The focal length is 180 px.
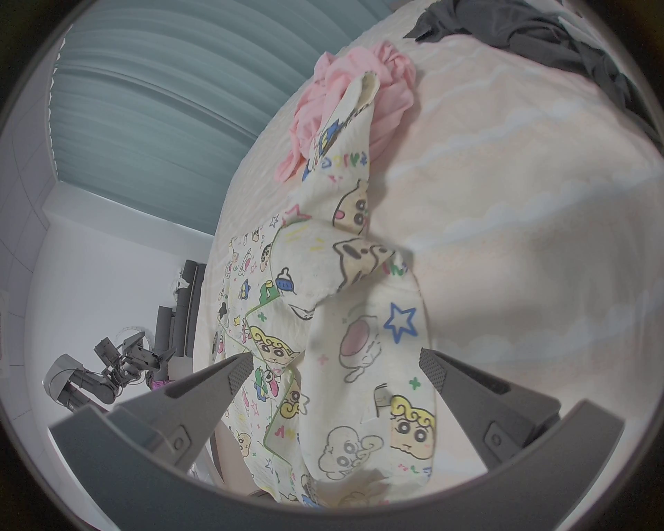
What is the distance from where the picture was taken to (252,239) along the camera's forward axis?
14.19 inches

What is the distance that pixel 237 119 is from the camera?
38.87 inches

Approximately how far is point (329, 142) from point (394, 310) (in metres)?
0.15

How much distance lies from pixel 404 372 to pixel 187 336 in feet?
8.01

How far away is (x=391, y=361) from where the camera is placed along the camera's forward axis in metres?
0.11

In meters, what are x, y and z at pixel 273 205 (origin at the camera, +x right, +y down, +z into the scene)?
(-0.119, -0.124, 0.346)

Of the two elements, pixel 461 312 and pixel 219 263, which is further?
pixel 219 263

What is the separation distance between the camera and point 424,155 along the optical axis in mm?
131

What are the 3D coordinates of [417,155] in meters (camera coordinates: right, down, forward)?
(0.077, -0.098, 0.136)

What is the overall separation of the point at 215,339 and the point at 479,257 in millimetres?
574

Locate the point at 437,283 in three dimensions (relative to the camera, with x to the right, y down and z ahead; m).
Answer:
(0.067, 0.011, 0.102)

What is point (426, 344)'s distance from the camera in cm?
9.6

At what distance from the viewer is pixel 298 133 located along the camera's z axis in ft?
0.75

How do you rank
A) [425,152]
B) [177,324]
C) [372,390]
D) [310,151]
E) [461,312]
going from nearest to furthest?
[461,312] < [372,390] < [425,152] < [310,151] < [177,324]

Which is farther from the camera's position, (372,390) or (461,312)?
(372,390)

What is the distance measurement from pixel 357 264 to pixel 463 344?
3.05 inches

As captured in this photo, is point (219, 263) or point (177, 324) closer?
point (219, 263)

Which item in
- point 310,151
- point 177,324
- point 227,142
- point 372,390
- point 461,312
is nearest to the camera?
point 461,312

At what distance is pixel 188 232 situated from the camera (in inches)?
79.13

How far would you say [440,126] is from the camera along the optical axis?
0.12 meters

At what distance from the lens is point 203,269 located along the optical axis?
6.735ft

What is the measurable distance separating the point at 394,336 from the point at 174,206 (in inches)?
100.40

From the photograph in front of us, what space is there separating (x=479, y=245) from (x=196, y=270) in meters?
2.64
